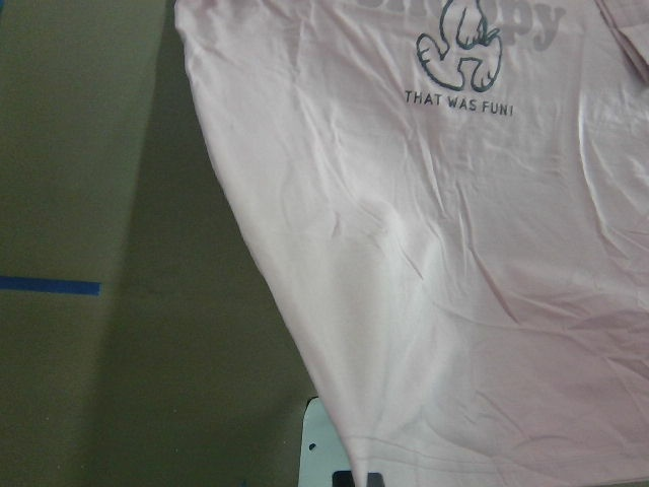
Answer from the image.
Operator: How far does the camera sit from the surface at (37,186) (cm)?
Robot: 35.7
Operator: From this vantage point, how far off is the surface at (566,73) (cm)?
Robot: 45.7
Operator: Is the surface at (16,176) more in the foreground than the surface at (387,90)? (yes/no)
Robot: yes
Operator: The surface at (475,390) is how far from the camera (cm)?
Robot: 36.5
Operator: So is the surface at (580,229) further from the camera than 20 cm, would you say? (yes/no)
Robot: yes
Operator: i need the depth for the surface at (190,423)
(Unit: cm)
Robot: 39.2
